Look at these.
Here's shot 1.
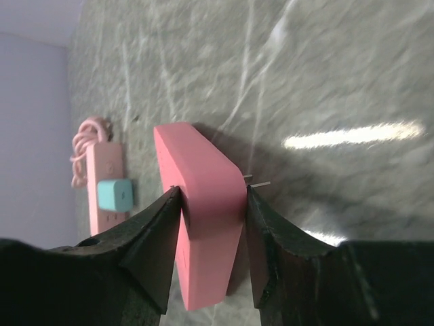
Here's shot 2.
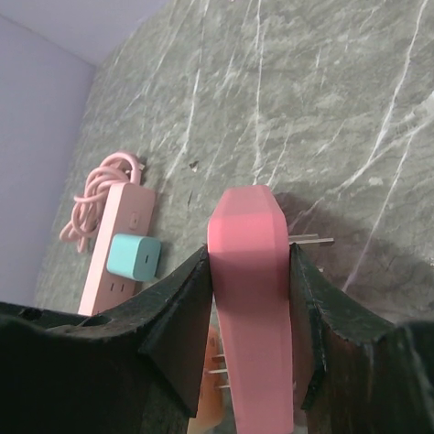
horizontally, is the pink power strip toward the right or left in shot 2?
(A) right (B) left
(B) left
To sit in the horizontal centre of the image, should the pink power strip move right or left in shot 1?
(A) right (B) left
(A) right
